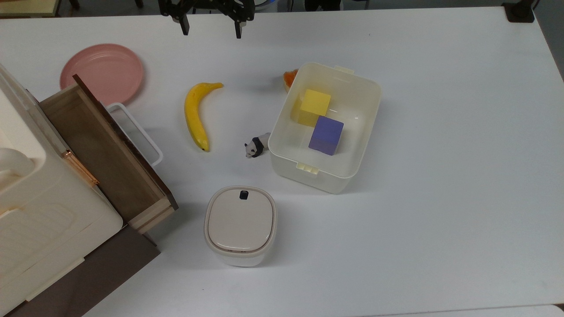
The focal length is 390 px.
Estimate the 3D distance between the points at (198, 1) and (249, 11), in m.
0.081
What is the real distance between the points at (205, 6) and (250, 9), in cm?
7.3
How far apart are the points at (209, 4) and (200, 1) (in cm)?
1.4
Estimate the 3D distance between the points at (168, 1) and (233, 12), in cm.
11.1
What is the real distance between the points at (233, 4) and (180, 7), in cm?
8.3
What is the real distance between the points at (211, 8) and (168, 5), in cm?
7.6
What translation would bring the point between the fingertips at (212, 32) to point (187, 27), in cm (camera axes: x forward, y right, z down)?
-0.2, -4.3, -0.9
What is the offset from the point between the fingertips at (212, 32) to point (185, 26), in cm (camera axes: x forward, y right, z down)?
-1.4, -4.3, -0.5
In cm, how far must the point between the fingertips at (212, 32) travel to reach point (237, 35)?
4.7
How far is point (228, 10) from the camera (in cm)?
61.7
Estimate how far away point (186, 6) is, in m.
0.613
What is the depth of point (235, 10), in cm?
64.5
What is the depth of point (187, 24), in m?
0.682
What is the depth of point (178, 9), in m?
0.625
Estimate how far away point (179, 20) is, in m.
0.650
